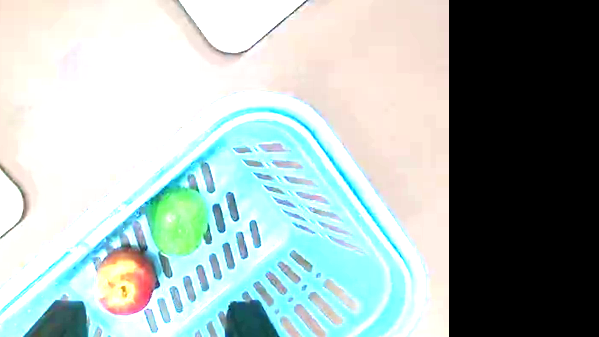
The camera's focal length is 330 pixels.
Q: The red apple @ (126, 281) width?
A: 6.5 cm
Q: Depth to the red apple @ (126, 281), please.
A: Around 35.0 cm.
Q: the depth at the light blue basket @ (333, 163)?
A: Its depth is about 22.6 cm.
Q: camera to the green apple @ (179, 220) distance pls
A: That's 33.2 cm.
